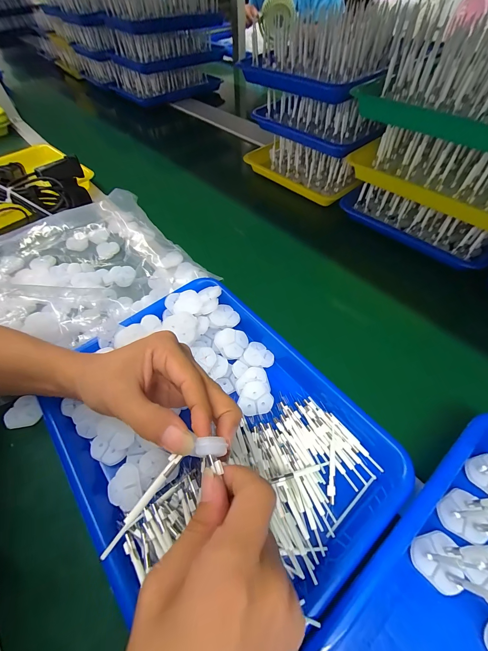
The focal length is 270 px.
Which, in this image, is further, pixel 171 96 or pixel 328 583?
pixel 171 96

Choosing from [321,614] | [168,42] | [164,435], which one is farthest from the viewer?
[168,42]

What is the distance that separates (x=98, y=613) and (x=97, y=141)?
132.7 centimetres

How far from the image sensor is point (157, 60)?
33.93 inches

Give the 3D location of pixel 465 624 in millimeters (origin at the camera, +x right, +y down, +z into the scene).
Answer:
(164, 221, 203)

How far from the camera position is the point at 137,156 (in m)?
0.990

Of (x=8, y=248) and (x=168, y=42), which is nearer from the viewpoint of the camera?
(x=8, y=248)

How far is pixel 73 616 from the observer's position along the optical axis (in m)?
0.218

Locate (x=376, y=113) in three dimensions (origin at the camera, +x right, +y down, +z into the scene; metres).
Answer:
(0.170, -0.272, 0.353)

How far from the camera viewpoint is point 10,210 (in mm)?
484

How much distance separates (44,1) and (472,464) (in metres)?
2.044

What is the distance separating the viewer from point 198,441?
0.566 ft

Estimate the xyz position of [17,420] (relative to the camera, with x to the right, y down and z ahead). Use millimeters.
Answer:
(-247, 103, 299)

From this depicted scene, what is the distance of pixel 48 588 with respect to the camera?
23.1cm

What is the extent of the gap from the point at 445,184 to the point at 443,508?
0.413m

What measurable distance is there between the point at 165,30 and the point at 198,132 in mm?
254

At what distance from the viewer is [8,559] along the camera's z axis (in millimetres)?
245

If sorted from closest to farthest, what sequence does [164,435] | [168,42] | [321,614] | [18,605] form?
[164,435] → [321,614] → [18,605] → [168,42]

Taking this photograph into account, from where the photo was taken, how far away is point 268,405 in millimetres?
293

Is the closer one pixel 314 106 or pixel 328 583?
pixel 328 583

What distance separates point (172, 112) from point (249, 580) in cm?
111.8

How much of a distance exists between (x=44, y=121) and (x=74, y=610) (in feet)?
5.145

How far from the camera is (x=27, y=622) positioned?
0.731ft
